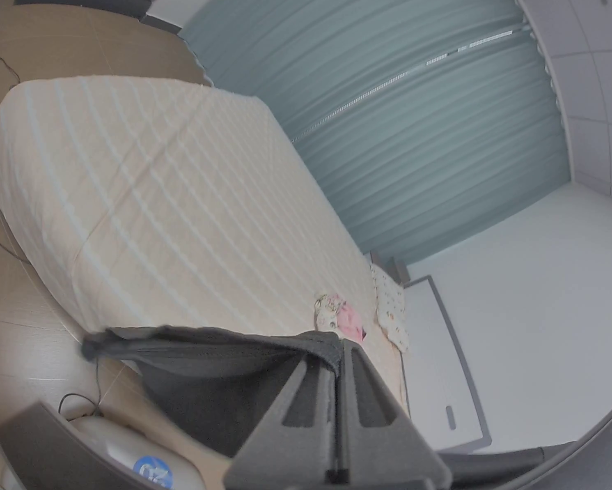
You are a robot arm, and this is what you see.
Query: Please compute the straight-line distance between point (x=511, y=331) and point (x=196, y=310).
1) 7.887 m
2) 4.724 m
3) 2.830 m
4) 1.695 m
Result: 4) 1.695 m
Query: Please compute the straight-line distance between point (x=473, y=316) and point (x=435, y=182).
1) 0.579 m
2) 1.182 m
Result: 2) 1.182 m
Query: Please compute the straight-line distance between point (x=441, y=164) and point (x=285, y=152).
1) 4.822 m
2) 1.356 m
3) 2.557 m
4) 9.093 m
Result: 2) 1.356 m
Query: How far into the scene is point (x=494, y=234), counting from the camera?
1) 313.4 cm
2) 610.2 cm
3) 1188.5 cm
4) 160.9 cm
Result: 4) 160.9 cm
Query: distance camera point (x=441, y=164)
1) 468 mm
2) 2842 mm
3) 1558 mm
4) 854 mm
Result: 3) 1558 mm
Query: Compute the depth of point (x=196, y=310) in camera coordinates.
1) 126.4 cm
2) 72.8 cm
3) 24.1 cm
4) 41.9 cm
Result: 4) 41.9 cm
